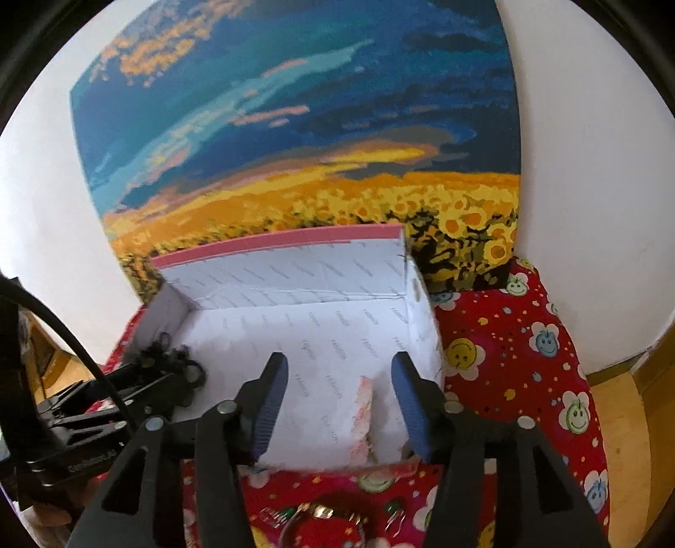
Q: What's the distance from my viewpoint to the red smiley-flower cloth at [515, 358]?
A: about 16.9 centimeters
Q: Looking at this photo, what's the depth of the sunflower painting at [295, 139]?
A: about 17.2 centimeters
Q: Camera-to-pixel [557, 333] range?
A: about 17.1 centimeters
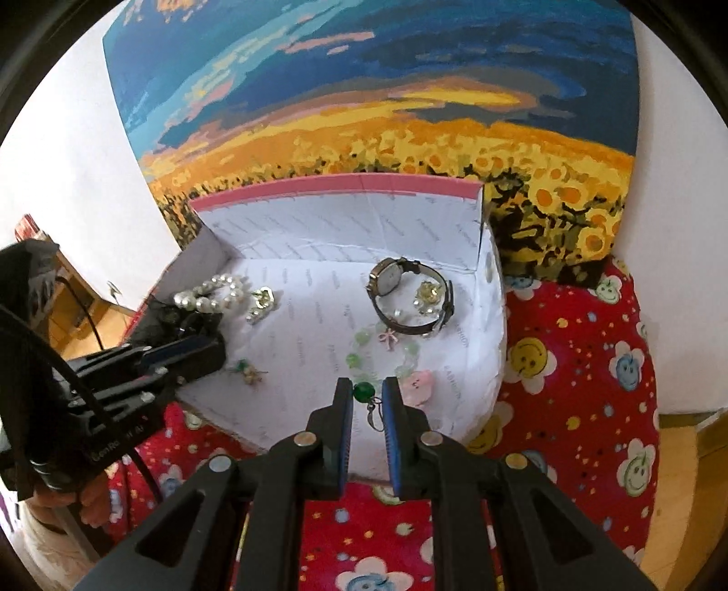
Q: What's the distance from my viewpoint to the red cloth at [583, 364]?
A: about 14.2 centimeters
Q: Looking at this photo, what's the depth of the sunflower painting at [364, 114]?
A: about 14.6 centimeters
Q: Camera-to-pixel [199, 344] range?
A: about 16.7 centimeters
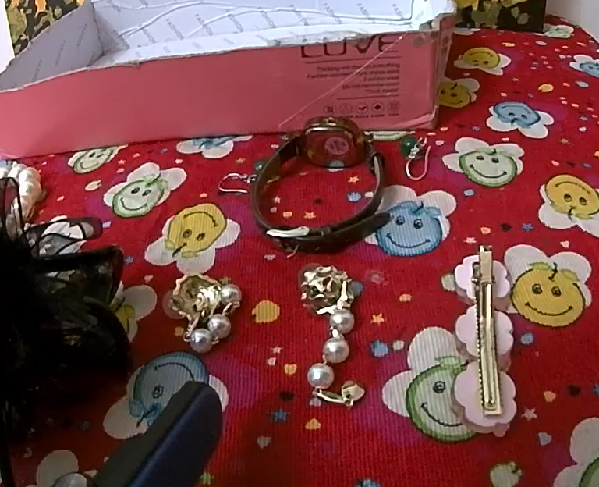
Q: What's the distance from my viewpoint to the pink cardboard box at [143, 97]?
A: about 22.5 centimeters
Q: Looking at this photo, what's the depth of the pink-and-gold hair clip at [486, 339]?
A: about 13.0 centimeters
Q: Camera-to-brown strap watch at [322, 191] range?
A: about 20.1 centimeters
